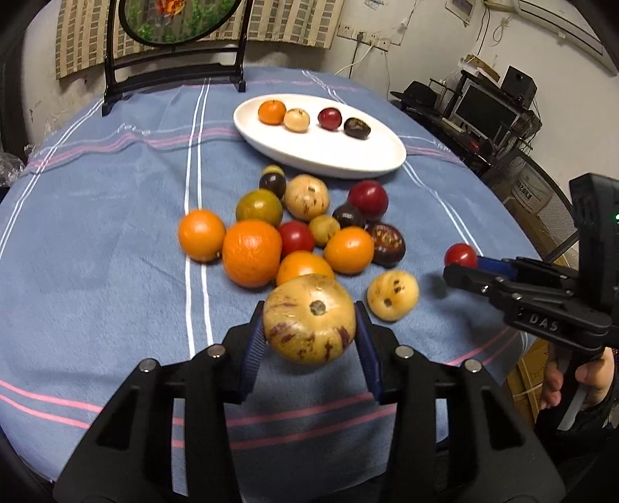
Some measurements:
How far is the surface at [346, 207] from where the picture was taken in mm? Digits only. 215
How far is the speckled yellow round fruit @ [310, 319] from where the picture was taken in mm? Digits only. 98
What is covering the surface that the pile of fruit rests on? A blue striped tablecloth
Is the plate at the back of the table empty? No, it isn't.
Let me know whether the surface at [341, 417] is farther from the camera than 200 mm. Nope
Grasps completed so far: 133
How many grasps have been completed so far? 133 grasps
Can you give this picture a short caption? Gripper holding a speckled fruit above a table
